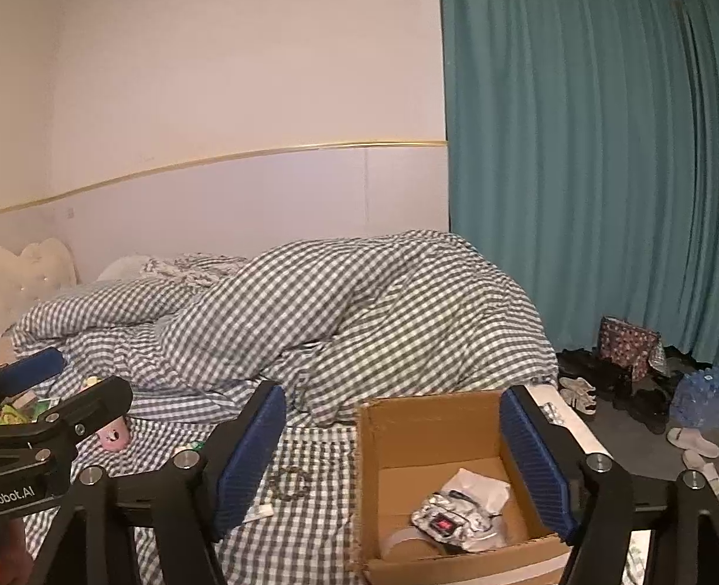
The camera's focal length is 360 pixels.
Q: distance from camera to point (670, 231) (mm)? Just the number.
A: 1434
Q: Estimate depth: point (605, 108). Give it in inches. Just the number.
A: 50.2
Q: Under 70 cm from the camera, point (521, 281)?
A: No
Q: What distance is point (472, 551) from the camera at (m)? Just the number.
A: 0.309
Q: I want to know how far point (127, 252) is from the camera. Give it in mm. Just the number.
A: 1499
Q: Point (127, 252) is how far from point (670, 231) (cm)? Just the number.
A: 285.4
